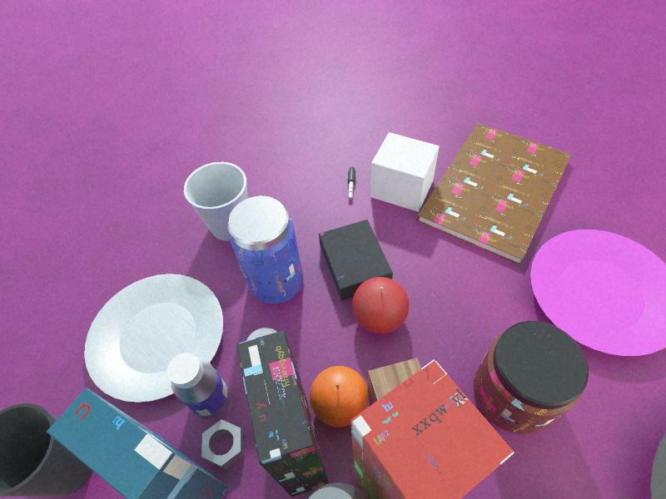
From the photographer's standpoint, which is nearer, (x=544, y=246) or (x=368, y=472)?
(x=368, y=472)

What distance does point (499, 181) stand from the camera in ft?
2.136

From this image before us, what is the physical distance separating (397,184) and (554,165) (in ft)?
0.771

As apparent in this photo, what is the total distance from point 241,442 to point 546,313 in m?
0.359

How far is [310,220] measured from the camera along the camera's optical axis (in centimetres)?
64.6

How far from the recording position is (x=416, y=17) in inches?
36.05

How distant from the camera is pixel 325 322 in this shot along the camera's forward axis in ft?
1.833

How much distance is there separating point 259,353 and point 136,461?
109 mm

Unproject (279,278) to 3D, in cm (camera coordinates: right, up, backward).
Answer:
(-6.0, -3.2, -52.6)

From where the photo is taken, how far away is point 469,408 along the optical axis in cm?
28.4

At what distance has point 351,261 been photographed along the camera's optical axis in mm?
569

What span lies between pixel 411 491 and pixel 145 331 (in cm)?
40.3

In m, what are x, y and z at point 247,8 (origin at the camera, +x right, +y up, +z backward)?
(-0.176, 0.496, -0.967)

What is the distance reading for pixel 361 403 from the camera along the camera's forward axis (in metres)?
0.461

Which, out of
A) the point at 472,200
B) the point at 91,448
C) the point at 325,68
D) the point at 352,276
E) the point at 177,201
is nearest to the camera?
the point at 91,448

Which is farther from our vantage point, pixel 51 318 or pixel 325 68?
pixel 325 68

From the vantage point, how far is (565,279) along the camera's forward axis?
57.0 centimetres
